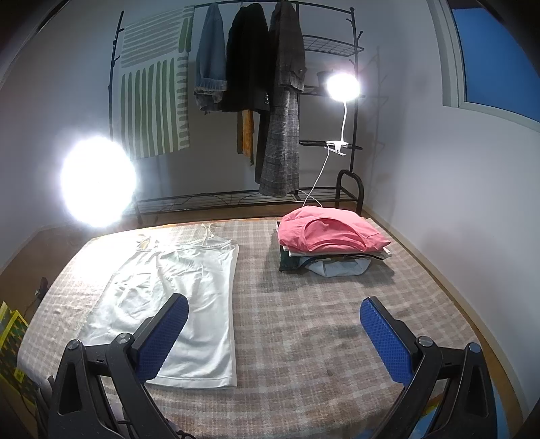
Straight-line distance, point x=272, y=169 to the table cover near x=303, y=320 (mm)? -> Taking depth into account, point x=272, y=169 and the table cover near x=303, y=320 are 640 mm apart.
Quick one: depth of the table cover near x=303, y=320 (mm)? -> The distance from the camera to the table cover near x=303, y=320 is 327 mm.
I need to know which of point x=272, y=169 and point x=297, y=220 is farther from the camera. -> Looking at point x=272, y=169 and point x=297, y=220, the one further back is point x=272, y=169.
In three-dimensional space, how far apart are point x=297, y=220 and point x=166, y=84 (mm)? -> Point x=166, y=84 lies at a distance from point x=297, y=220 of about 903 mm.
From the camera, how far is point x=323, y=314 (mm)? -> The range from the camera to point x=323, y=314 is 338 mm.
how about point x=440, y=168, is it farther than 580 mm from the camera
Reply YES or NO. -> YES
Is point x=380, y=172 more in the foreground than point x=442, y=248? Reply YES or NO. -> NO
